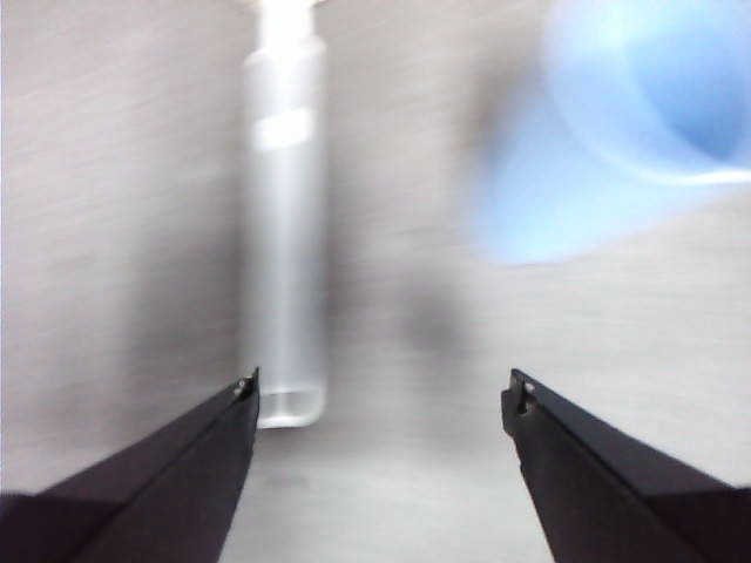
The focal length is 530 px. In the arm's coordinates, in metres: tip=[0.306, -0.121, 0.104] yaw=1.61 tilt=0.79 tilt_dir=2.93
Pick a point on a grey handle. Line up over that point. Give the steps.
Grey handle: at (282, 233)
Where the gripper would land: (330, 435)
Gap right in the picture ≈ -0.026 m
Gap up in the picture ≈ 0.086 m
Picture right, in the arm's axes = (cos(yaw), sin(yaw)) = (cos(1.61), sin(1.61)) = (-0.039, 0.999)
Picture up, in the arm's axes = (-sin(yaw), cos(yaw)) = (-0.999, -0.039)
Move = gap right * picture right + gap up * picture up = -0.026 * (-0.039, 0.999) + 0.086 * (-0.999, -0.039) = (-0.085, -0.029) m
Goal = tip + move = (0.306, -0.121) + (-0.085, -0.029) = (0.221, -0.150) m
Distance to move = sqrt((-0.085)^2 + (-0.029)^2) = 0.090 m
Lined up before the move (within 0.02 m)? 0.090 >= 0.02, so no
